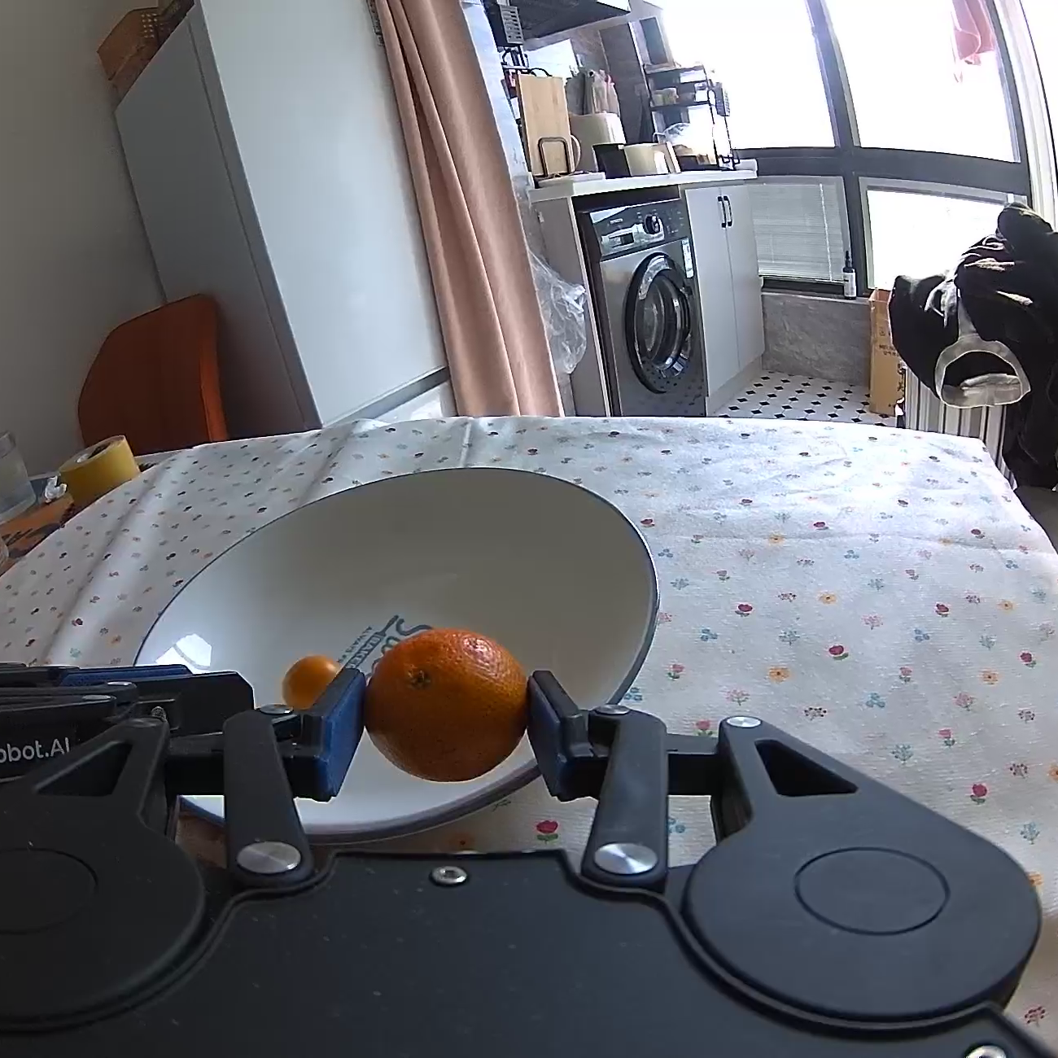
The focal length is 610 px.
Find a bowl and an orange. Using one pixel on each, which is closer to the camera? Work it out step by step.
Bowl: at (527, 560), depth ≈ 25.8 cm
Orange: at (446, 696), depth ≈ 12.3 cm
Comparison: 12.3 < 25.8
Closer to the camera: orange
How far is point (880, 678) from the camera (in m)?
0.168
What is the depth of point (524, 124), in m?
1.298
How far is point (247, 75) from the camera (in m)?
0.749
